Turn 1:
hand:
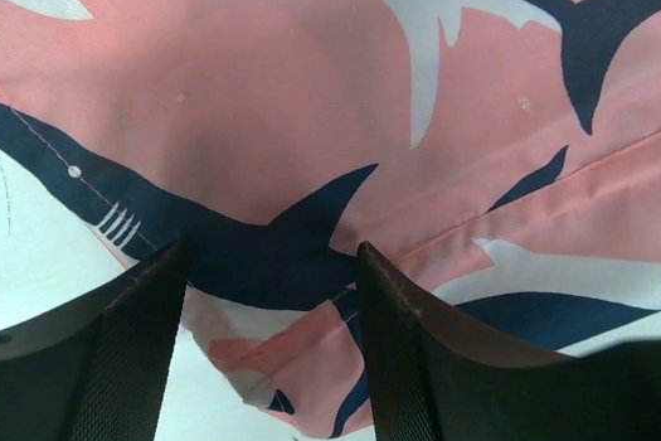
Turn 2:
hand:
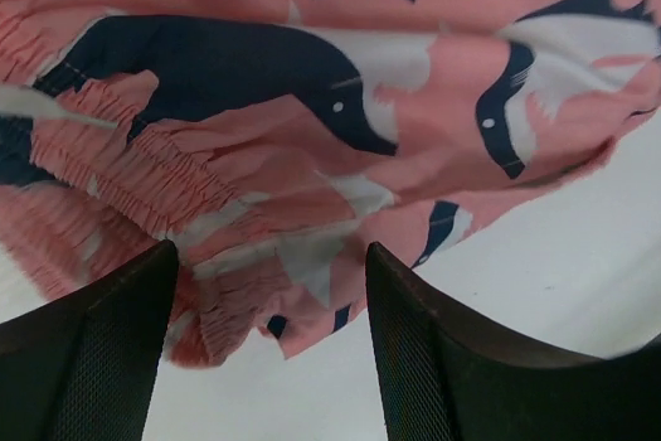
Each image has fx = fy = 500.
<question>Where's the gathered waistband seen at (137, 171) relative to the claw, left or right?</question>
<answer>left</answer>
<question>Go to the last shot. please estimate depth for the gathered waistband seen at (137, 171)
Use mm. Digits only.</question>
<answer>145</answer>
